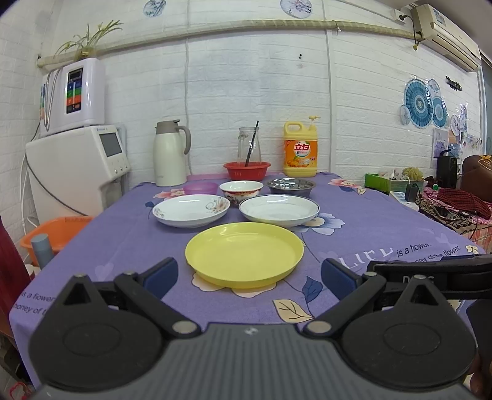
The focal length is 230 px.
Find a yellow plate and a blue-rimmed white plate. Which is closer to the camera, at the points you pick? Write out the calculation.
Yellow plate: at (244, 253), depth ≈ 35.7 cm
Blue-rimmed white plate: at (279, 210), depth ≈ 52.8 cm
Depths: 35.7 < 52.8
Answer: yellow plate
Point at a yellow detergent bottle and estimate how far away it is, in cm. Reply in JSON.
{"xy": [300, 151], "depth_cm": 90.9}
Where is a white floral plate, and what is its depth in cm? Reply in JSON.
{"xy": [191, 210], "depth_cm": 54.4}
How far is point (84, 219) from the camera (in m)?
0.70
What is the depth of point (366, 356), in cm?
4.3
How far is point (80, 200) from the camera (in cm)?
69.1
